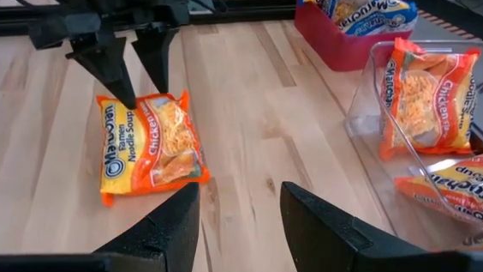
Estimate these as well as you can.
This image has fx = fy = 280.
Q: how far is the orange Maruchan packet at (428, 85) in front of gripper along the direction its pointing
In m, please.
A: 0.234 m or so.
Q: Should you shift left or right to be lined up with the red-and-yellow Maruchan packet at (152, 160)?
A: left
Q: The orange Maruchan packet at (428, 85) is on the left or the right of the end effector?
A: The orange Maruchan packet at (428, 85)? right.
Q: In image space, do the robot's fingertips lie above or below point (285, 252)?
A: The robot's fingertips appear above point (285, 252) in the photo.
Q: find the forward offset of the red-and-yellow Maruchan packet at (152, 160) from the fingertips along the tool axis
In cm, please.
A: 17.9 cm along the approach axis.
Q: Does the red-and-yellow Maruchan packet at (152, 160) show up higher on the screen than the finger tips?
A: Yes.
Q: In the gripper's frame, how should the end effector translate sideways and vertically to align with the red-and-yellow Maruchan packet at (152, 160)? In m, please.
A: Shift 0.083 m to the left and 0.060 m down.
